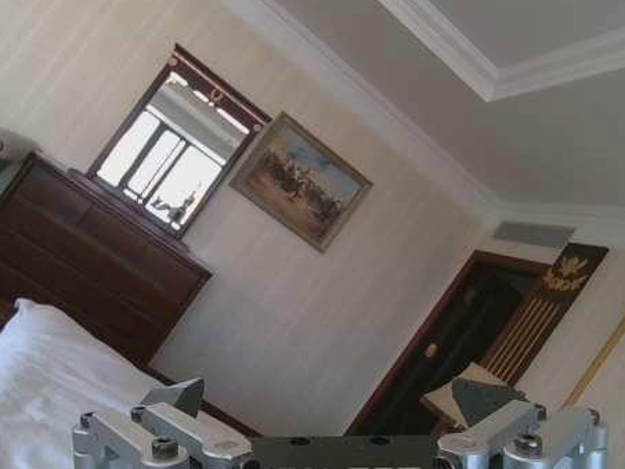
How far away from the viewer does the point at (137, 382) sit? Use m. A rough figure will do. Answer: 1.5
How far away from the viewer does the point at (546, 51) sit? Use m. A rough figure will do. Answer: 2.5
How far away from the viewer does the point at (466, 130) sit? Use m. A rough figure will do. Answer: 3.4
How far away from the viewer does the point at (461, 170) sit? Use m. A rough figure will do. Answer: 4.0
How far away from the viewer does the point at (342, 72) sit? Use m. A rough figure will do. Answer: 3.7
